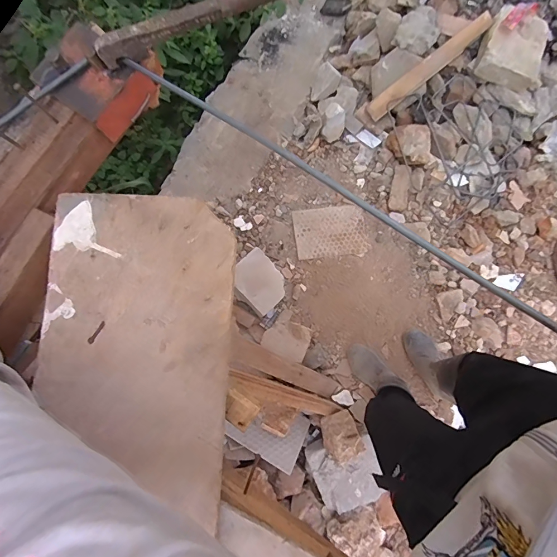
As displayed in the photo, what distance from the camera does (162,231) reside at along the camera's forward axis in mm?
393

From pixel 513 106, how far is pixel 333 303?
3.338ft

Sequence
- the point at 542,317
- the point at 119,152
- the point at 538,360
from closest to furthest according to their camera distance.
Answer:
the point at 542,317 → the point at 538,360 → the point at 119,152

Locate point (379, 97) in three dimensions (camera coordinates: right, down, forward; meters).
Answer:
(0.383, -0.685, 1.368)

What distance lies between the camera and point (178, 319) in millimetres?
381

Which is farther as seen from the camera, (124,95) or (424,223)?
(424,223)

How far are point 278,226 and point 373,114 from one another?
1.843 feet

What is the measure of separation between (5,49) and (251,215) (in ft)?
3.373

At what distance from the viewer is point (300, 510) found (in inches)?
46.89

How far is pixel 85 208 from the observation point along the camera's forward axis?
399 mm

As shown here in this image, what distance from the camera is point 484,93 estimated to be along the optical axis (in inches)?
54.53

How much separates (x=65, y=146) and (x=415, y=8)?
151.6 cm

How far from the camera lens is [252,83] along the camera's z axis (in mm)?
1492

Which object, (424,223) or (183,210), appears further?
(424,223)

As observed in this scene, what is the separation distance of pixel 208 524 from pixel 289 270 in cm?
107.0

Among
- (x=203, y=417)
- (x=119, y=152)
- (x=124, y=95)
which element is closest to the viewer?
(x=203, y=417)

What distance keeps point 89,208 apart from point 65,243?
0.151 ft

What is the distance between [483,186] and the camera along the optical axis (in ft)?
4.583

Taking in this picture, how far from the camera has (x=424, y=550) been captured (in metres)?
0.233

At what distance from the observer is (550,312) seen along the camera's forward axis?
1.340 meters

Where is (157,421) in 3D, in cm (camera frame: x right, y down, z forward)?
(-12.3, 14.5, 36.7)

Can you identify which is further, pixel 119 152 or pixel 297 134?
pixel 119 152

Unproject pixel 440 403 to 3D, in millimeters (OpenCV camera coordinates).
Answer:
(568, 439, 1266)
